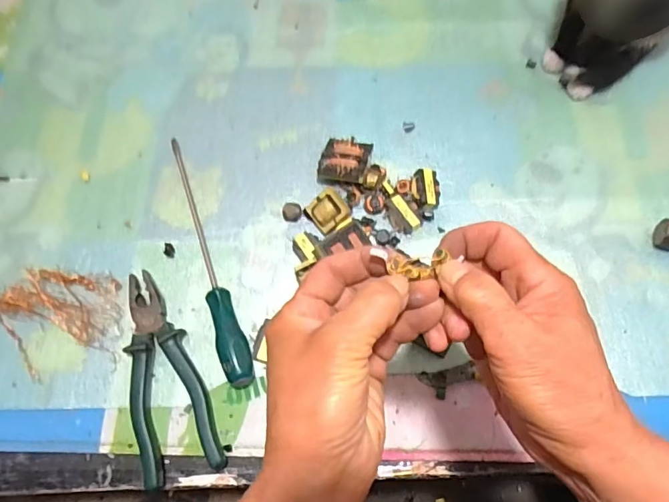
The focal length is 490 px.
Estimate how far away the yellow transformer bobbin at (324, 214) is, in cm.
50.5
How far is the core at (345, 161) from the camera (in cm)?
52.9
